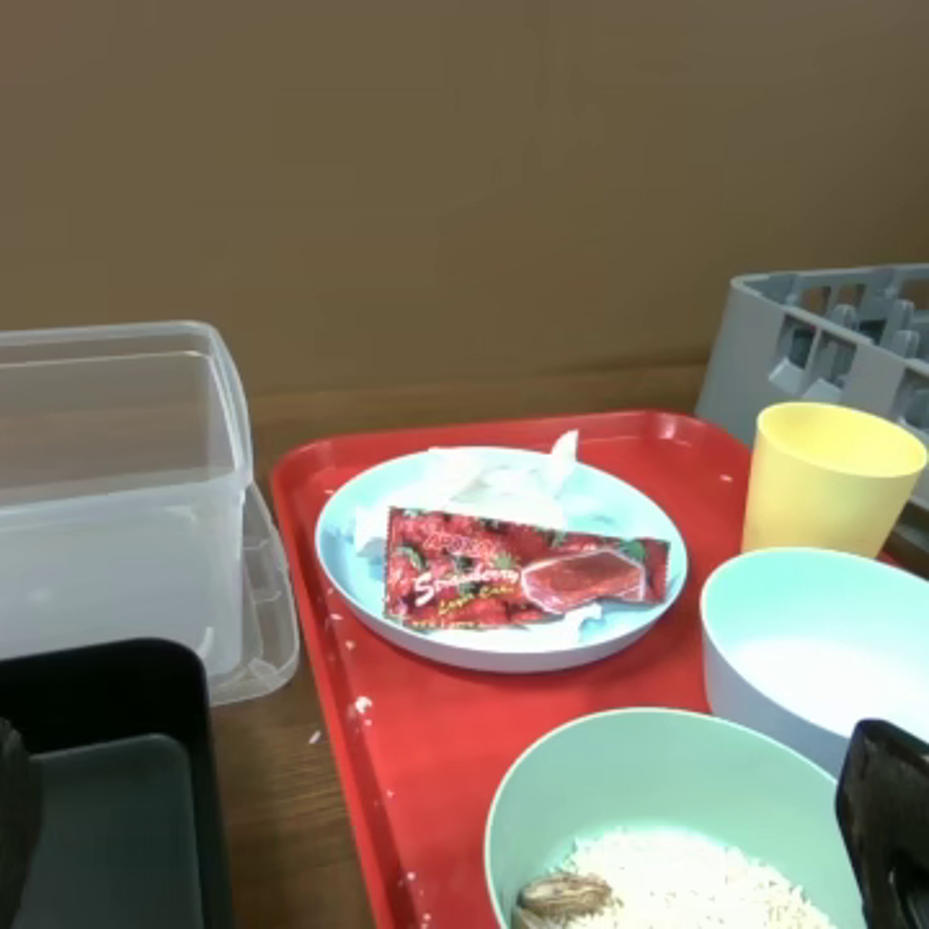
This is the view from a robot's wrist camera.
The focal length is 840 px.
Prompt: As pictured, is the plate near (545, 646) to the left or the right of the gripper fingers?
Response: right

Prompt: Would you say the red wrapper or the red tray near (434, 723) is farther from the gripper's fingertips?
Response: red wrapper

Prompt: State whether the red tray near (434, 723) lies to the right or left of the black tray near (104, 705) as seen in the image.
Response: right

